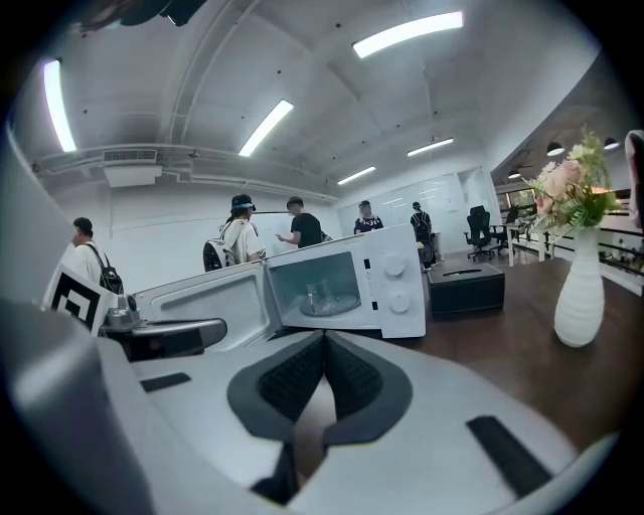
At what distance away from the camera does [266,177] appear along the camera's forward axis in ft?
11.557

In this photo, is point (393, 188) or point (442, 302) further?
point (393, 188)

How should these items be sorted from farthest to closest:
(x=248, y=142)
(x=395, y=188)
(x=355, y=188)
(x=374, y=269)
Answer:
(x=355, y=188) → (x=395, y=188) → (x=248, y=142) → (x=374, y=269)

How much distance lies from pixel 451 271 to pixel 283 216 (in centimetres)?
233.4

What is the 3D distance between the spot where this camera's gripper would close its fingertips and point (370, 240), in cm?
23.1

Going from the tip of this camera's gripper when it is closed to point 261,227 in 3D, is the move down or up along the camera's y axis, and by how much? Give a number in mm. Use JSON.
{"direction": "up", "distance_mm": 475}

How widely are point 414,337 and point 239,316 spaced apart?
450 millimetres

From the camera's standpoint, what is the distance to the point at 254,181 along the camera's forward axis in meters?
2.932

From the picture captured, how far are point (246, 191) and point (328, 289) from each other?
388.8 centimetres

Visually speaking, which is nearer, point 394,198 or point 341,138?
point 341,138

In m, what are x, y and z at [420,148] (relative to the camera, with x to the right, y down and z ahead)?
(2.451, -2.809, 3.038)

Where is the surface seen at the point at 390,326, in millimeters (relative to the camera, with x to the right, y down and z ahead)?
(147, 154, 306)

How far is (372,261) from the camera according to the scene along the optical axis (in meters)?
0.303

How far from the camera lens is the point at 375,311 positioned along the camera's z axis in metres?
0.346

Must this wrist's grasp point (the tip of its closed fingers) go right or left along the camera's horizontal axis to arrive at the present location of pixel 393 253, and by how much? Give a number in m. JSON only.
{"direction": "right", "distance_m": 0.140}

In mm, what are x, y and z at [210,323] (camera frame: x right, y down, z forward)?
(-126, 73, 138)

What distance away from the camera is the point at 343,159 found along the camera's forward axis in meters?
4.505

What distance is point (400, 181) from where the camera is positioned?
4442 millimetres

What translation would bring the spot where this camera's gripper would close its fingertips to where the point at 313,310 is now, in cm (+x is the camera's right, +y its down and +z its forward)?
(-2.9, 11.4, 35.6)

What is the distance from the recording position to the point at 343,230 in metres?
5.892

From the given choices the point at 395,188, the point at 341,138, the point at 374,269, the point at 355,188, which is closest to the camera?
the point at 374,269

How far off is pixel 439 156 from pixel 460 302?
5683 millimetres

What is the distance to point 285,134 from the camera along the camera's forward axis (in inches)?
115.15

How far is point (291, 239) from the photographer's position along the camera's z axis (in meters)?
1.930

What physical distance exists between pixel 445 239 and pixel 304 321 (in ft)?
16.878

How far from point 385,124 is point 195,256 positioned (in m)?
5.455

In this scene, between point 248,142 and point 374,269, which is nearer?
point 374,269
